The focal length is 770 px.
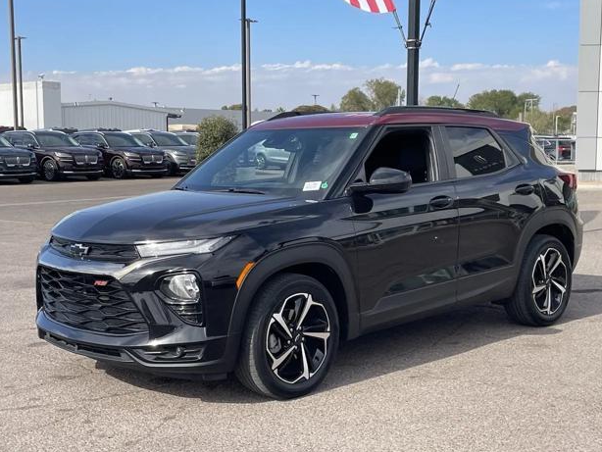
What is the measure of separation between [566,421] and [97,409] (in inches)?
108

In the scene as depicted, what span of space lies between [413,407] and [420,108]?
2.39 metres

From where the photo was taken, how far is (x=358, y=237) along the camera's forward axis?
5.08 meters

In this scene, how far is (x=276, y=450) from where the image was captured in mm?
4009

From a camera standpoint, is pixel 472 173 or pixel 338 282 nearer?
pixel 338 282

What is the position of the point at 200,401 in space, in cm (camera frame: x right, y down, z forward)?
(-62, 109, 478)

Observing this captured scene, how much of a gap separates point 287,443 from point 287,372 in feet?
2.53

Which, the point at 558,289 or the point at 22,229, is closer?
the point at 558,289

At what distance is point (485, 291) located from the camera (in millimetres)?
6090

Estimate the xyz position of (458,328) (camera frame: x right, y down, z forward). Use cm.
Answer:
(135, 89, 666)

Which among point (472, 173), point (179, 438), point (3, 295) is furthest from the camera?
point (3, 295)

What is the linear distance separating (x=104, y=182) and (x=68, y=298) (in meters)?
21.1

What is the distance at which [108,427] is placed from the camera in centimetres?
432

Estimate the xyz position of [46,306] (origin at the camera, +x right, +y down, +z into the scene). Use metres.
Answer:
(-1.65, 0.52, 4.99)

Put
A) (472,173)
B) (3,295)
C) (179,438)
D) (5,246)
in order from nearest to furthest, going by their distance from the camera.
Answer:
(179,438), (472,173), (3,295), (5,246)

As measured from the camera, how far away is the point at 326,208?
5001 millimetres

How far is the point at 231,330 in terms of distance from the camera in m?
4.45

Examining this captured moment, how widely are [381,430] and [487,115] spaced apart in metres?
3.36

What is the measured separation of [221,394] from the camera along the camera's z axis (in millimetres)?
4909

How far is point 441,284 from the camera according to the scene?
567 cm

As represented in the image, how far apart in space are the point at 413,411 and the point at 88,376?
2.21 metres

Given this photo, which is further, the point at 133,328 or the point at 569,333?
the point at 569,333

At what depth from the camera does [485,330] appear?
6.59 metres
